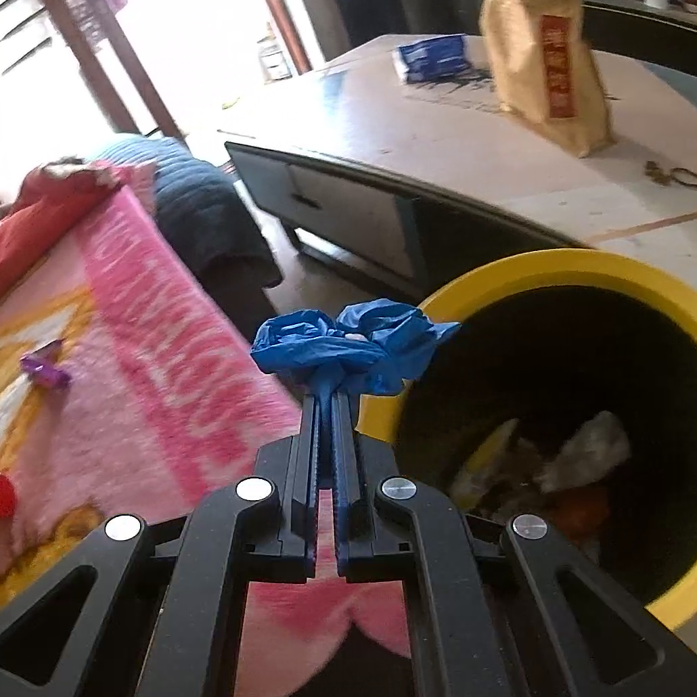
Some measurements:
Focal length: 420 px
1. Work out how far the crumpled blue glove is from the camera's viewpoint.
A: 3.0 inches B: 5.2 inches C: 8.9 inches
B
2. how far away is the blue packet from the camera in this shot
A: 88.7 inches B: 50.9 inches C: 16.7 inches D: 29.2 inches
D
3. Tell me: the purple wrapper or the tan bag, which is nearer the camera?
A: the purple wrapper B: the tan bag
A
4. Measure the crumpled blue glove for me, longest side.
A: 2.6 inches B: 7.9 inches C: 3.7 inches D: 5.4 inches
A
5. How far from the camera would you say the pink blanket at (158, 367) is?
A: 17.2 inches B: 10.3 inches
B
